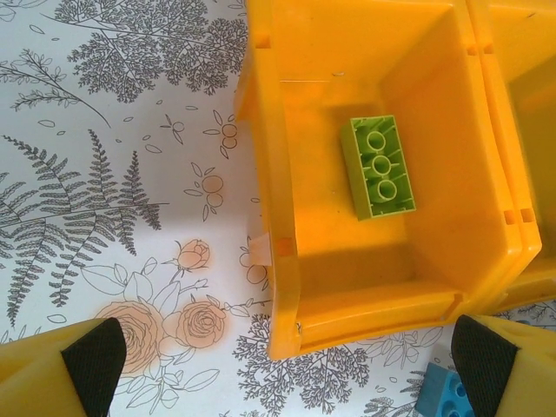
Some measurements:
> To slide the blue lego near (443, 397) to the nearest side edge of the photo, which way should it move, right or left?
right
> For a narrow frame that holds only half the photo, right or left, which half should go in so the blue lego near (443, 397) is excluded?
left
> Seen through the back of a slide of this image, which side holds the green brick near (373, 154), right or left?
left
